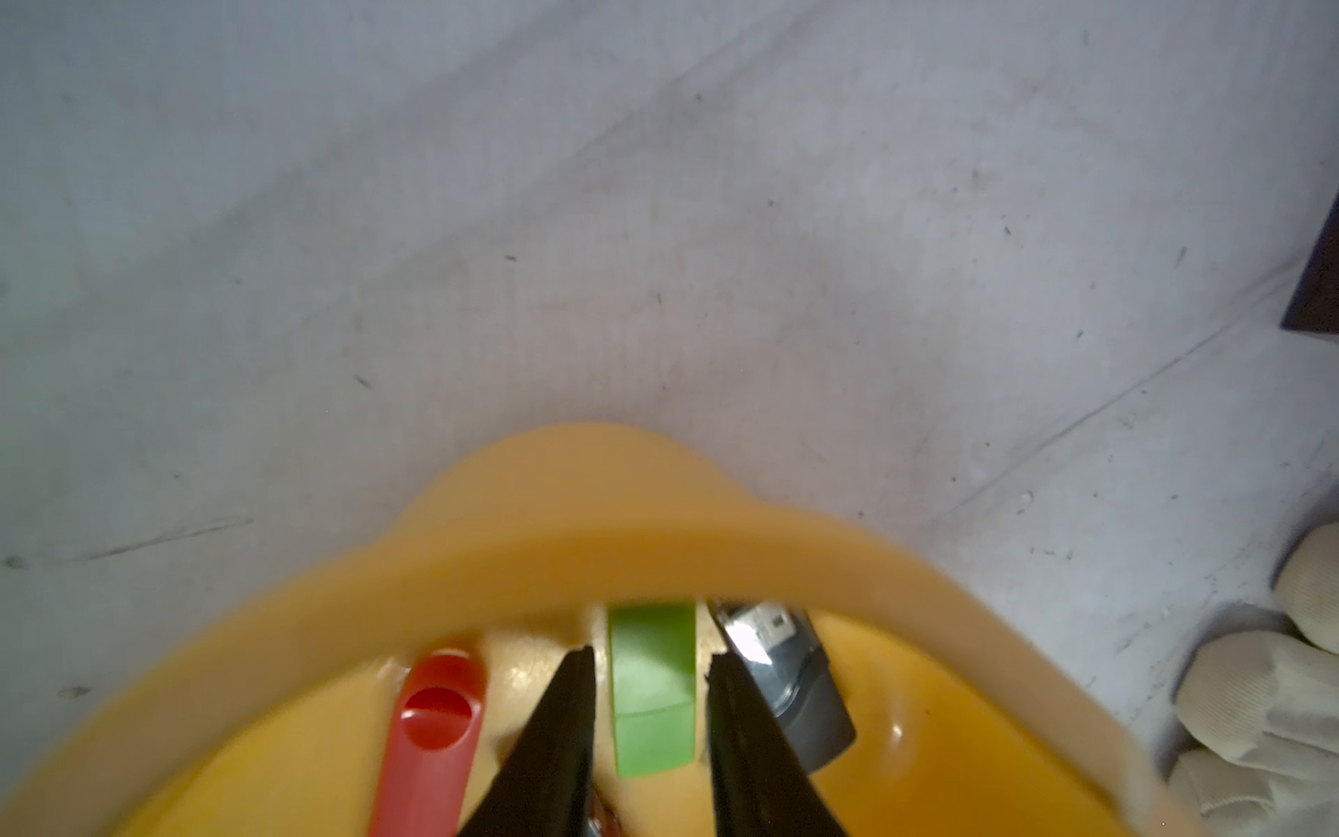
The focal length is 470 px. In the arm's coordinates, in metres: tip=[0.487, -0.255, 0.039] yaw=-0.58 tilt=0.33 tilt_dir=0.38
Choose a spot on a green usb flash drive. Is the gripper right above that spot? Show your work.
Green usb flash drive: pixel (651, 689)
Going straight down, the gripper lands at: (661, 676)
Error right in the picture ≈ -0.002 m
Error up in the picture ≈ -0.002 m
Picture right, in the arm's axes = (cos(yaw), sin(yaw)) = (cos(-0.58), sin(-0.58)) = (0.836, -0.548)
Picture up, in the arm's axes = (-sin(yaw), cos(yaw)) = (0.548, 0.836)
Move = error right * picture right + error up * picture up = -0.002 * (0.836, -0.548) + (-0.002) * (0.548, 0.836) = (-0.003, -0.001) m
Goal = tip + move = (0.487, -0.255) + (-0.003, -0.001) = (0.484, -0.256) m
Length of the move = sqrt((-0.003)^2 + (-0.001)^2) = 0.003 m
Lined up (within 0.02 m)? 0.003 < 0.02, so yes
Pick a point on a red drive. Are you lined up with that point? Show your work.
Red drive: pixel (436, 724)
Going straight down, the gripper lands at: (661, 676)
Error right in the picture ≈ -0.045 m
Error up in the picture ≈ -0.008 m
Picture right, in the arm's axes = (cos(yaw), sin(yaw)) = (cos(-0.58), sin(-0.58)) = (0.836, -0.548)
Picture up, in the arm's axes = (-sin(yaw), cos(yaw)) = (0.548, 0.836)
Move = error right * picture right + error up * picture up = -0.045 * (0.836, -0.548) + (-0.008) * (0.548, 0.836) = (-0.042, 0.018) m
Goal = tip + move = (0.487, -0.255) + (-0.042, 0.018) = (0.445, -0.237) m
Length of the move = sqrt((-0.042)^2 + 0.018^2) = 0.046 m
Lined up (within 0.02 m)? 0.046 >= 0.02, so no
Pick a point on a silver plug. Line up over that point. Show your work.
Silver plug: pixel (782, 673)
Going straight down, the gripper lands at: (661, 676)
Error right in the picture ≈ 0.029 m
Error up in the picture ≈ -0.007 m
Picture right, in the arm's axes = (cos(yaw), sin(yaw)) = (cos(-0.58), sin(-0.58)) = (0.836, -0.548)
Picture up, in the arm's axes = (-sin(yaw), cos(yaw)) = (0.548, 0.836)
Move = error right * picture right + error up * picture up = 0.029 * (0.836, -0.548) + (-0.007) * (0.548, 0.836) = (0.020, -0.022) m
Goal = tip + move = (0.487, -0.255) + (0.020, -0.022) = (0.507, -0.277) m
Length of the move = sqrt(0.020^2 + (-0.022)^2) = 0.030 m
Lined up before moving (within 0.02 m)? 0.030 >= 0.02, so no
